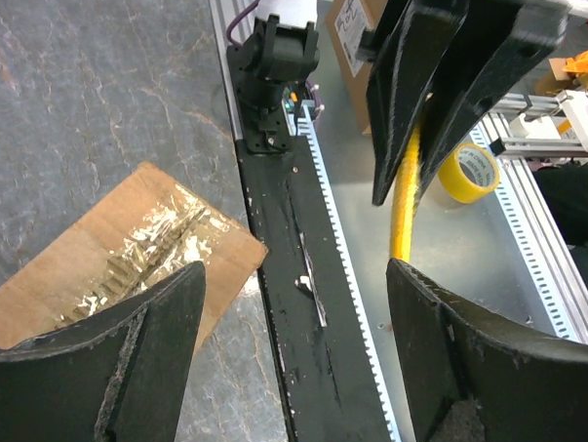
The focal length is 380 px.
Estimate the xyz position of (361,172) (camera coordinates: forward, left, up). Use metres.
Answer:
(0.606, -0.107, 0.077)

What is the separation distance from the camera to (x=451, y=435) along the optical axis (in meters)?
0.086

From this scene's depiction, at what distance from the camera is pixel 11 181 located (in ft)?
1.402

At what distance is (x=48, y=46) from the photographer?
1.675ft

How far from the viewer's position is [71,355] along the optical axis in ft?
0.221

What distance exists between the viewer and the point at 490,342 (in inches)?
2.88

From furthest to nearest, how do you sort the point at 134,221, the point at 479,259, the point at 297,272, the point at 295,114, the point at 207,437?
1. the point at 479,259
2. the point at 295,114
3. the point at 297,272
4. the point at 207,437
5. the point at 134,221

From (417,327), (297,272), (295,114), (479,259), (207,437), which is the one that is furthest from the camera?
(479,259)

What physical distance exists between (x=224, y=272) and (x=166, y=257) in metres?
0.037

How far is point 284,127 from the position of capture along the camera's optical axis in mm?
575

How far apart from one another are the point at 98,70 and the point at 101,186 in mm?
179

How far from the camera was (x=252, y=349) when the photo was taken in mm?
442

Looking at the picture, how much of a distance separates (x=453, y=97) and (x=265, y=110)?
41.2cm

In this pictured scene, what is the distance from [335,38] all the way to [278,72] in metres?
0.267

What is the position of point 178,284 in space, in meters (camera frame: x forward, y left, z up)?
(0.120, 0.036, -0.020)

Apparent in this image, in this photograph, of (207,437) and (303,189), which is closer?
(207,437)

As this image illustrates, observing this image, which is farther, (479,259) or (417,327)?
(479,259)

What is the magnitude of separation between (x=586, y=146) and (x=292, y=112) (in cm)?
66.2

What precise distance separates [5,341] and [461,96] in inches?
10.06

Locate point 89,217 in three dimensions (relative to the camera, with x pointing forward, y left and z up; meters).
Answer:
(0.230, 0.123, 0.002)

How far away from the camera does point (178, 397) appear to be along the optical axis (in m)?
0.119

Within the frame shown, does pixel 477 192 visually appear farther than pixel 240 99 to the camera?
Yes

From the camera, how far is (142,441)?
93 millimetres
